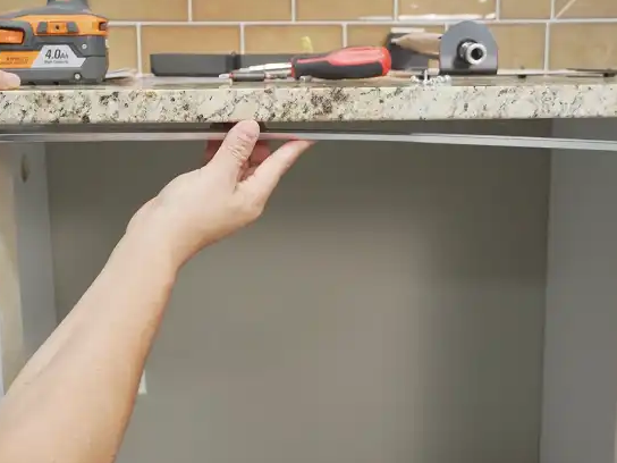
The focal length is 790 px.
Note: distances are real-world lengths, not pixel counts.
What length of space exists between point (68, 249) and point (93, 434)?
25.1 inches

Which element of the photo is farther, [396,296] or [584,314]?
[396,296]

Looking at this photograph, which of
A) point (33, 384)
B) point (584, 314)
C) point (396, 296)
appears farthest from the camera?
point (396, 296)

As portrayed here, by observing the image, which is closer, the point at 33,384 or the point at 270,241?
the point at 33,384

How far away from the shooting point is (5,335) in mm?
643

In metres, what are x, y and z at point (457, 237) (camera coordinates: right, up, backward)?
(0.20, -0.01, -1.06)

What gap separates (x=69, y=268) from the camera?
3.46ft

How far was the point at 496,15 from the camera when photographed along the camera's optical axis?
1.07 meters

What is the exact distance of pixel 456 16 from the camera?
3.49ft

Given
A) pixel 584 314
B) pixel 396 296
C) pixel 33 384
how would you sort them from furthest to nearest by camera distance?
pixel 396 296, pixel 584 314, pixel 33 384

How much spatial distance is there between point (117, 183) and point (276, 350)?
31cm

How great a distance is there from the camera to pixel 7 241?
0.66 metres

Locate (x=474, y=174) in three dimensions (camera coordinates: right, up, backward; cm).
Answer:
(22, 8, -105)

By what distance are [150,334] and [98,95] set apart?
0.58 ft

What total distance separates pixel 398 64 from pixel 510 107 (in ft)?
1.47

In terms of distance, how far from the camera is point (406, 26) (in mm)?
1066

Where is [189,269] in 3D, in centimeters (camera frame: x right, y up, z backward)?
(-16, -5, -106)

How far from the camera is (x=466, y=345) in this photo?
3.59 feet

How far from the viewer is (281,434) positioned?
3.66ft

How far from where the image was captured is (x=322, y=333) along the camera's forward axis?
1.08m

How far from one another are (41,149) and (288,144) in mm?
460

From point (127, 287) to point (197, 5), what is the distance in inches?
25.2

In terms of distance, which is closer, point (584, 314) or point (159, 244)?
point (159, 244)
